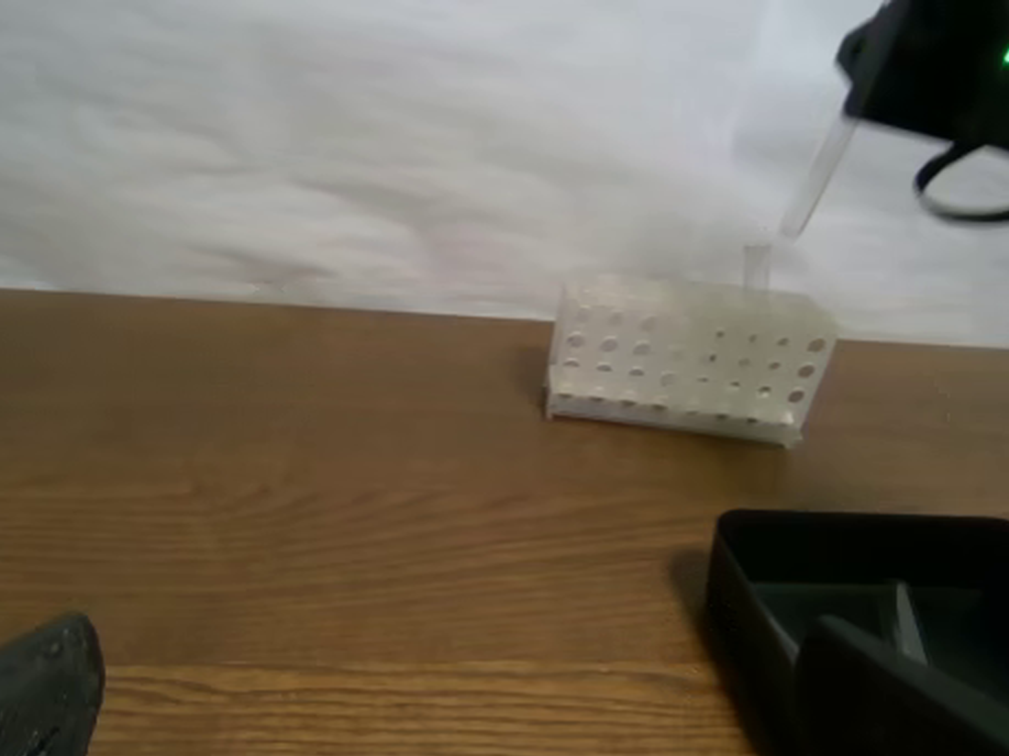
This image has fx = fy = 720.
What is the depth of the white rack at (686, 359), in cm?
49.0
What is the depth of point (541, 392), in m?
0.535
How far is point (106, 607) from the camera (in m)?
0.323
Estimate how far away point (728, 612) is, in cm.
33.1
